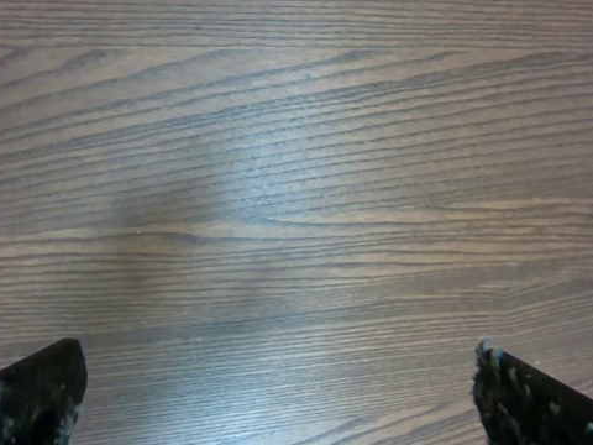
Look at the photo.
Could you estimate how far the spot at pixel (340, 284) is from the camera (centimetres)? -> 30.7 cm
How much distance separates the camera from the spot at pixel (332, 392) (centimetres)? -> 31.1 cm
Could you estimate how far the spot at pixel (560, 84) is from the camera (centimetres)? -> 33.8 cm
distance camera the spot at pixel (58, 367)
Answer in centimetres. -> 8.3 cm
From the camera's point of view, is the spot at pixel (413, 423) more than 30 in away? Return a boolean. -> false
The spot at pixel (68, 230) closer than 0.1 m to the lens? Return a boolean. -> false
